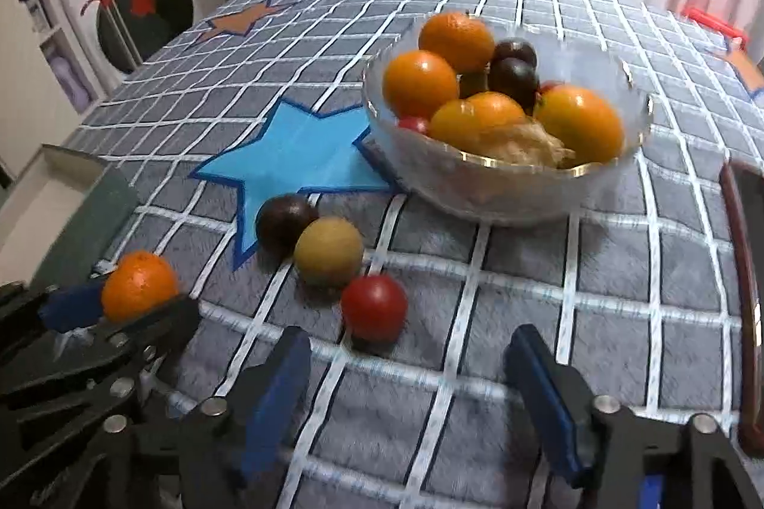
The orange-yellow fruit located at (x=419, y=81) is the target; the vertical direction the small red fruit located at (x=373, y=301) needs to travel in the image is up.
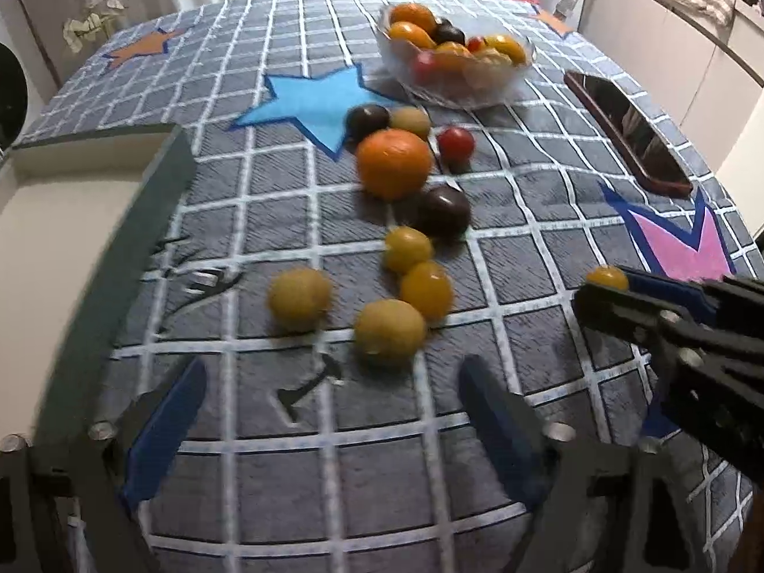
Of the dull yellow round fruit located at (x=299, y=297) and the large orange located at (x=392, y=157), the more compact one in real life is the dull yellow round fruit.
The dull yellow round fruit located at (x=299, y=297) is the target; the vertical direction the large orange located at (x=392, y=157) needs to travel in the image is down.
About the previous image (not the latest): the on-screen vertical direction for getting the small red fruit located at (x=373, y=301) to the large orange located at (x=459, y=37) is up
